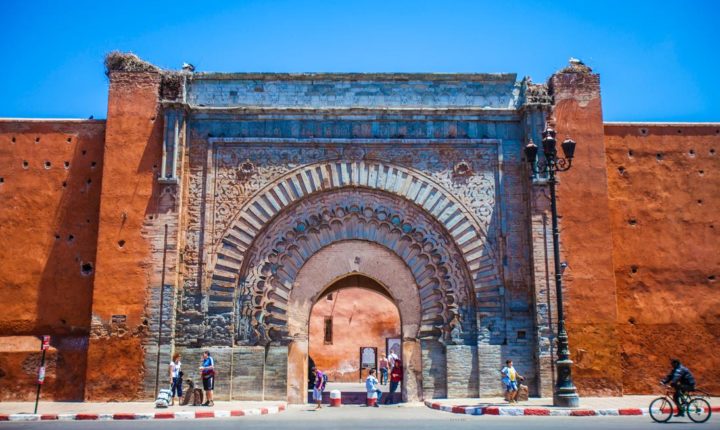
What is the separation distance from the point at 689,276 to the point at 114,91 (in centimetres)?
1134

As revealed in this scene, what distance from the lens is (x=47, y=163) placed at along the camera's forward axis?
1341 centimetres

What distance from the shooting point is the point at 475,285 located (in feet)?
41.8

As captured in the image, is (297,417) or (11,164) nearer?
(297,417)

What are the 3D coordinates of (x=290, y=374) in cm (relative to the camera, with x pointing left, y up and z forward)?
(124, -286, 1259)

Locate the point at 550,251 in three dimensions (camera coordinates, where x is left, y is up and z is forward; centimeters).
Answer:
(-342, -66, 1264)

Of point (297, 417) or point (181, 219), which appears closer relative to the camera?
point (297, 417)

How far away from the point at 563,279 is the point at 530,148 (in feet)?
9.23

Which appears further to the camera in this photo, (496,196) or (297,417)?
(496,196)

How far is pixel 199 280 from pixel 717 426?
846cm

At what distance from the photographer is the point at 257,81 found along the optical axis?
1360cm

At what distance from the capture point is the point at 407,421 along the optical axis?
28.7 ft

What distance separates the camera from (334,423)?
8.46m

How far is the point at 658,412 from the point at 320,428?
17.1 feet

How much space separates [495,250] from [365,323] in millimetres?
11904

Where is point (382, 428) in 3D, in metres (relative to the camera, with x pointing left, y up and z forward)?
(-0.25, -2.33, 7.69)

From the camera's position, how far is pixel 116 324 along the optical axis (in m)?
12.3

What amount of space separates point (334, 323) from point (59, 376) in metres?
12.4

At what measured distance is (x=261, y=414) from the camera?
10.6 metres

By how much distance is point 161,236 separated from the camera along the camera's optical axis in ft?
41.3

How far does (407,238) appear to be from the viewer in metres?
13.1
